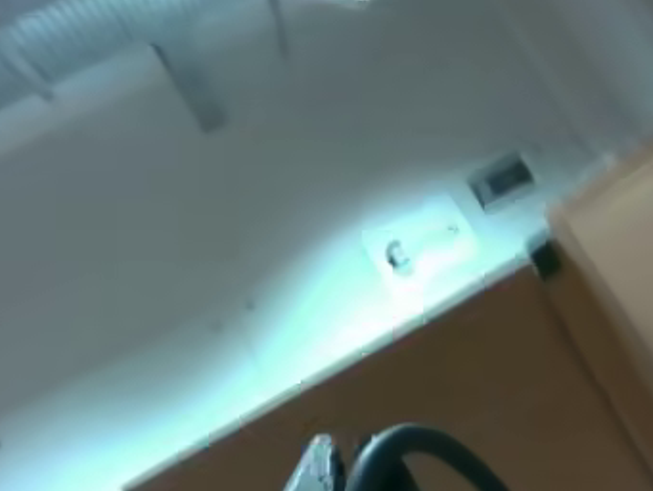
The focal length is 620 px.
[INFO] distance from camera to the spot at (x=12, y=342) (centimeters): 223.4
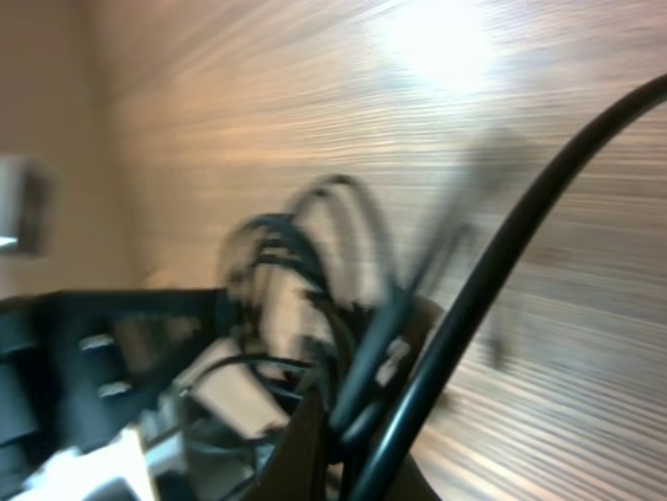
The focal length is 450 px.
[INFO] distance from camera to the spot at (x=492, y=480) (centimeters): 33.8
